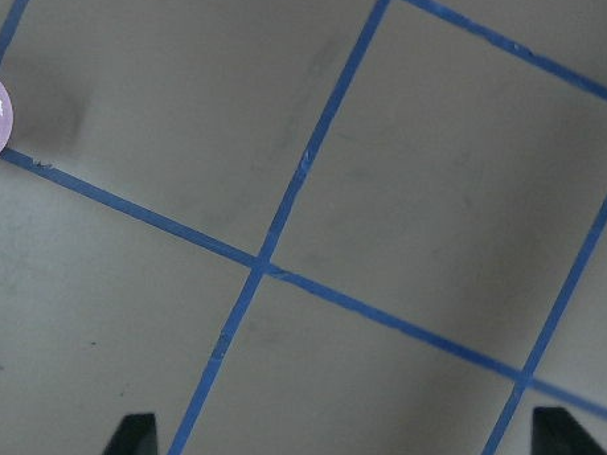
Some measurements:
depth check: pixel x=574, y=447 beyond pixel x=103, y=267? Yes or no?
No
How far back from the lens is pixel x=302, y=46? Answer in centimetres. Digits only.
46.7
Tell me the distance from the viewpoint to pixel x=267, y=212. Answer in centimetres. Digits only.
48.2
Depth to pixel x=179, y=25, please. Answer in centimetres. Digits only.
45.8
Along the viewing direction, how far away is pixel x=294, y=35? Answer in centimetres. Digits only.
46.6
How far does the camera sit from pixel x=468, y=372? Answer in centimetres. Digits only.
51.3
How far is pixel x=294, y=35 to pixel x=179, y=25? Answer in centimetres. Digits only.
8.7
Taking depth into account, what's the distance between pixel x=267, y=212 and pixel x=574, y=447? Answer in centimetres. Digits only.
37.0
